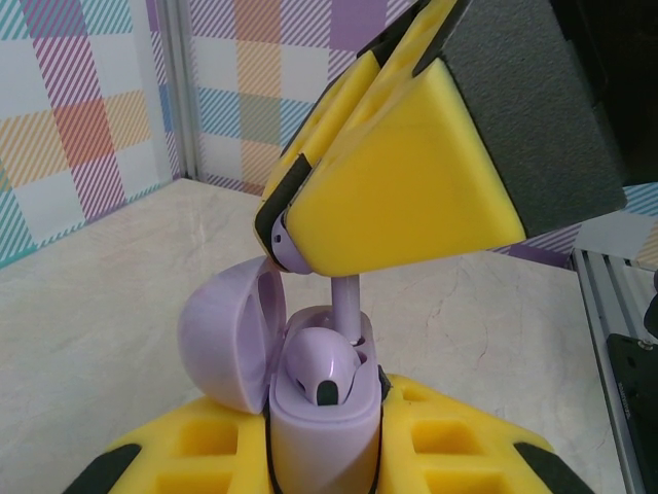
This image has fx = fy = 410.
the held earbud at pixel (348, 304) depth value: 9 cm
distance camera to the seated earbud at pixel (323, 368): 7 cm
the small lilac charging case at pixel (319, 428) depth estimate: 6 cm
